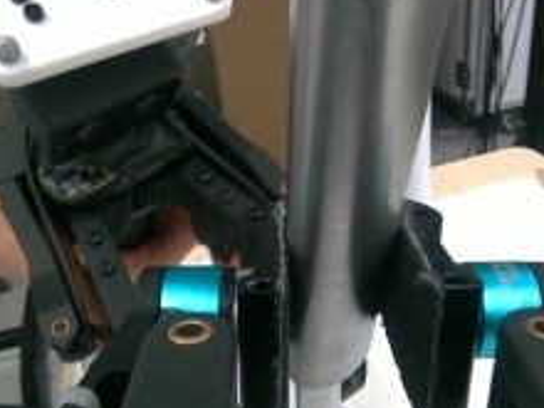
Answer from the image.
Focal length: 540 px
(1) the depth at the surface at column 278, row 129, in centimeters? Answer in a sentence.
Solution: In camera coordinates, the surface at column 278, row 129 has a depth of 187.0 centimeters.
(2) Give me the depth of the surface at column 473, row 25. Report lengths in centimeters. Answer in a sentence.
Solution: Seen from the camera, the surface at column 473, row 25 lies at a depth of 203.3 centimeters.
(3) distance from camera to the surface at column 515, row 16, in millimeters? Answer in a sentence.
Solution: The surface at column 515, row 16 sits 1324 millimeters from the camera.
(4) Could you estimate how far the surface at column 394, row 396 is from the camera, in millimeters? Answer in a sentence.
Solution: Seen from the camera, the surface at column 394, row 396 lies at a depth of 364 millimeters.
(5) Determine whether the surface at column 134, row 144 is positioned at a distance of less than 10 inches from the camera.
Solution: yes
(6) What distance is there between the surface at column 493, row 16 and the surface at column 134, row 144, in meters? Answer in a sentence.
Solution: In the real scene, the surface at column 493, row 16 and the surface at column 134, row 144 are separated by 1.359 meters, point to point.
